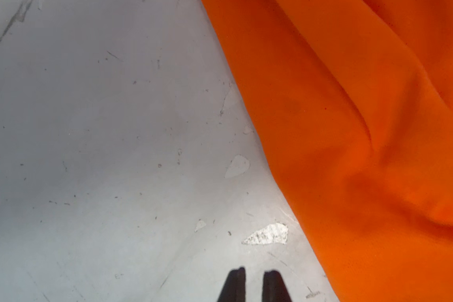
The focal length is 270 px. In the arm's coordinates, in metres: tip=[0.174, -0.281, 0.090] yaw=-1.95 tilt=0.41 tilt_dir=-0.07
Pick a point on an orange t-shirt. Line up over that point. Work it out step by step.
Orange t-shirt: pixel (399, 18)
Going straight down, the gripper lands at: (273, 210)
Offset right in the image: about 0.062 m
Offset up in the image: about 0.099 m
Image right, in the arm's axes = (cos(yaw), sin(yaw)) = (cos(-1.95), sin(-1.95)) = (-0.370, -0.929)
Image up, in the arm's axes = (-sin(yaw), cos(yaw)) = (0.929, -0.370)
Move = offset right * image right + offset up * image up = 0.062 * (-0.370, -0.929) + 0.099 * (0.929, -0.370) = (0.069, -0.094) m
New position = tip + move = (0.174, -0.281) + (0.069, -0.094) = (0.243, -0.375) m
Length of the move = sqrt(0.069^2 + (-0.094)^2) = 0.117 m
Lined up to begin with (within 0.02 m)? 0.117 >= 0.02, so no
